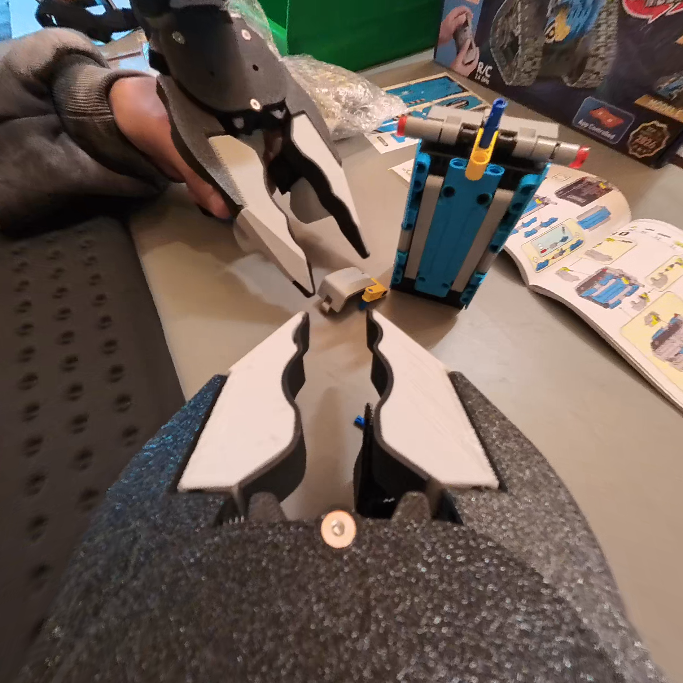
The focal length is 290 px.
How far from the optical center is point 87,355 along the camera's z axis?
0.183m

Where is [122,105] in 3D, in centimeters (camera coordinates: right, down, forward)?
(-14.9, -16.1, 20.0)

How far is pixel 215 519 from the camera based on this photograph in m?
0.057

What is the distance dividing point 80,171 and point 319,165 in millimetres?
185

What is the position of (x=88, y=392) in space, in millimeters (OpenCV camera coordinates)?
(-149, 29, 171)

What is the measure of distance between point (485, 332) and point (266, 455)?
0.613 ft

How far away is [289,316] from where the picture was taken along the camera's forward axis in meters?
0.218

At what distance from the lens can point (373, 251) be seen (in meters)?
0.248

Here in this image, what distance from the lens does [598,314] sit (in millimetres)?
199

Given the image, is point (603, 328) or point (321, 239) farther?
point (321, 239)

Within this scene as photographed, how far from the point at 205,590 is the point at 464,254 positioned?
0.178 m

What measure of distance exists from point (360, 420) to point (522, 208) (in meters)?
0.137

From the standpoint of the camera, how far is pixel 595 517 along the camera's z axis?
152 millimetres

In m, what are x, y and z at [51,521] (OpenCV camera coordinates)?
(-0.139, 0.087, 0.140)

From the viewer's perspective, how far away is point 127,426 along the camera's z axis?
0.162m

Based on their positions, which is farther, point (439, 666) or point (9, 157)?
point (9, 157)

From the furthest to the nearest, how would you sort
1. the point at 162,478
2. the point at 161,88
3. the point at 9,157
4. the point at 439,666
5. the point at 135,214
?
the point at 135,214 > the point at 9,157 > the point at 161,88 > the point at 162,478 > the point at 439,666

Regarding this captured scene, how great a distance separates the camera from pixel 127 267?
228mm

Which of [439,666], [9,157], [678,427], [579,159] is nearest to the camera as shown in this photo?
[439,666]

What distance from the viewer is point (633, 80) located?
26.8 centimetres

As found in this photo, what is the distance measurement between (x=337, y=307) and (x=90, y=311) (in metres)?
0.168

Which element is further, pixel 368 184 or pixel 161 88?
pixel 368 184

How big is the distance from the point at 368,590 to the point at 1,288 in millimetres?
308
